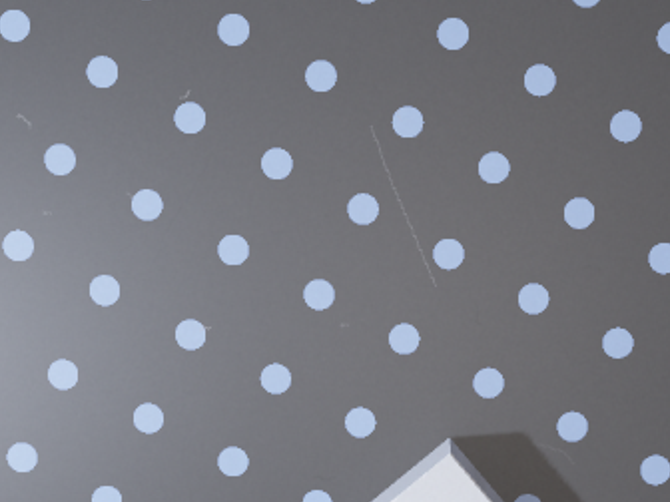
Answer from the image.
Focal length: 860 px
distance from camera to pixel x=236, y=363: 22.0 centimetres
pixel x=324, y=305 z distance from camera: 21.8 centimetres
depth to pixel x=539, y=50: 21.2 centimetres
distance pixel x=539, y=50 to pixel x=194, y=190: 9.2 centimetres
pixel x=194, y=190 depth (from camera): 22.2 centimetres
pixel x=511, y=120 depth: 21.2 centimetres
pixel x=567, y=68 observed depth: 21.1 centimetres
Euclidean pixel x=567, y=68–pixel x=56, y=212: 13.2 centimetres
